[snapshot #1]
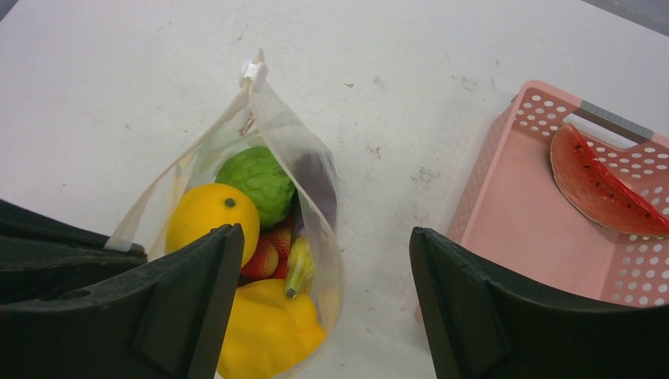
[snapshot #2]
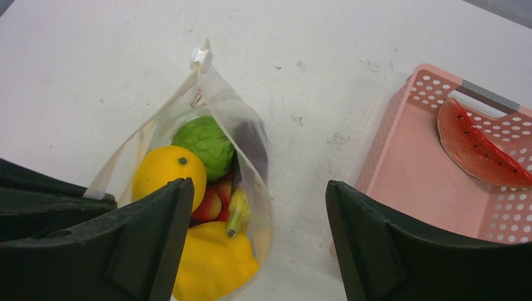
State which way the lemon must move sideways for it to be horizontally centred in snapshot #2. Right
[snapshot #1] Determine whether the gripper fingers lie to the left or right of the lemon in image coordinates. Right
